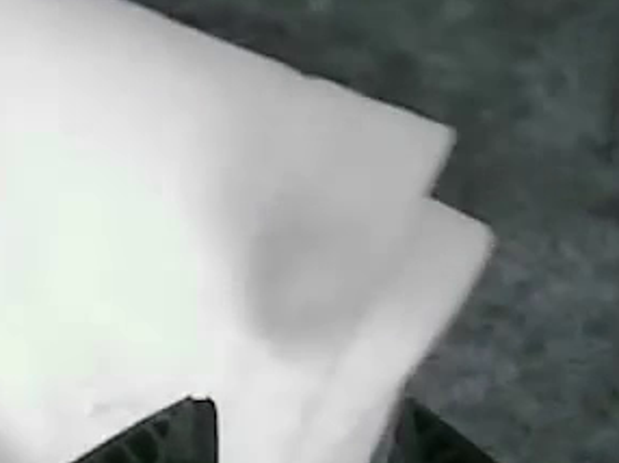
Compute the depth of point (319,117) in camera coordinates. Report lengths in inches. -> 5.5 in
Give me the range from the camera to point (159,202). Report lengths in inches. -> 5.6 in
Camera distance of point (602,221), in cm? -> 14.7 cm
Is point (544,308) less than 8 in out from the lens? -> Yes
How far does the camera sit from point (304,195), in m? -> 0.144 m
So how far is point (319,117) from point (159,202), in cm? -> 2.7 cm
